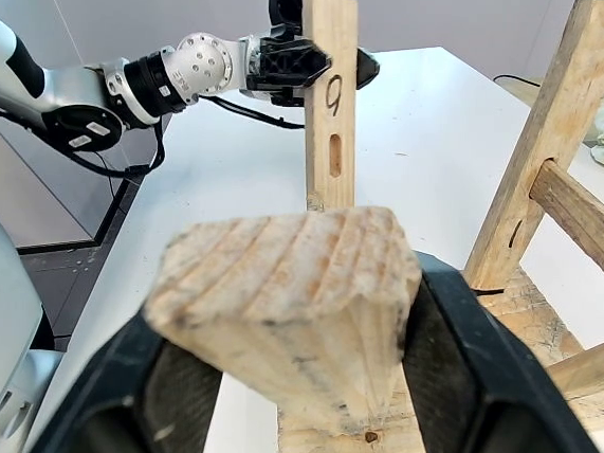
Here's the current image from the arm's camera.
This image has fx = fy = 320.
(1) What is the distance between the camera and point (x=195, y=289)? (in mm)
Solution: 61 millimetres
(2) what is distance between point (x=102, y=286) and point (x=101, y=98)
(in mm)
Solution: 195 millimetres
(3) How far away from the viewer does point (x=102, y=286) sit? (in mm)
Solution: 351 millimetres
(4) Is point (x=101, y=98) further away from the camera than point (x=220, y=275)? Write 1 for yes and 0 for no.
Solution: 1
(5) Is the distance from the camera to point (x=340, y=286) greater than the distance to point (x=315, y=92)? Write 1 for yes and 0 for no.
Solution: 0
